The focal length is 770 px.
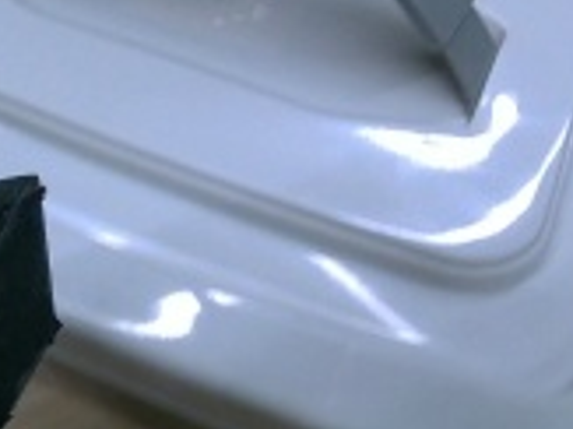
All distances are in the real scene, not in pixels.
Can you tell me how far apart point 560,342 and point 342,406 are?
4.5cm

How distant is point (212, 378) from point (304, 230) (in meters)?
0.037

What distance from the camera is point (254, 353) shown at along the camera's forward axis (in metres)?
0.142

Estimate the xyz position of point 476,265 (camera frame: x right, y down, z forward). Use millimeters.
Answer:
(39, 10, 155)

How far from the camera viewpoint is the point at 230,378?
13.9 cm

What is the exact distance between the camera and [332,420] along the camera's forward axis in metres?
0.135

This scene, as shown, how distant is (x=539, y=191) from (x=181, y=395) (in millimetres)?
88

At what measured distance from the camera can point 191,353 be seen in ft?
0.447

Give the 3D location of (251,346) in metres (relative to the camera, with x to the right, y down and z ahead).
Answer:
(-0.006, 0.024, 0.142)

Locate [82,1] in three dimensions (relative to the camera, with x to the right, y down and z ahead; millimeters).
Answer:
(-53, -55, 195)

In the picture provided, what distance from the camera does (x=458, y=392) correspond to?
0.426ft

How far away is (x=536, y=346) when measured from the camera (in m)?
0.147

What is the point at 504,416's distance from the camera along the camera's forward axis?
13.6 cm

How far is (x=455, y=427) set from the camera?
0.135 metres

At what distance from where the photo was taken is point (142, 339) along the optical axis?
0.437 feet
